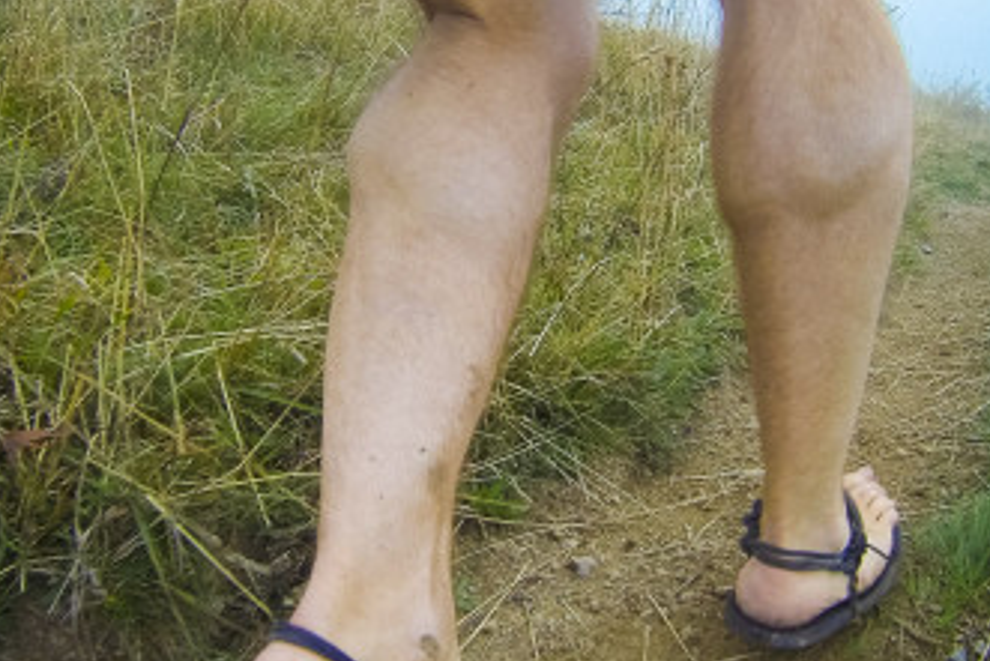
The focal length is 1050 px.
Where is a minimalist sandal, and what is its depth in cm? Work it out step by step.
Pixel: (815, 563)
Edge pixels: (725, 620), (898, 545)
Size in pixels = √((898 - 725)² + (620 - 545)²) = 189 px
Physical size ≈ 12.5 cm
Distance from the camera = focal length × physical size / size in pixels = 1050 × 12.5 / 189 = 69.4 cm
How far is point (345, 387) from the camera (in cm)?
54.5
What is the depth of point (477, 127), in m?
0.567
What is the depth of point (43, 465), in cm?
65.7
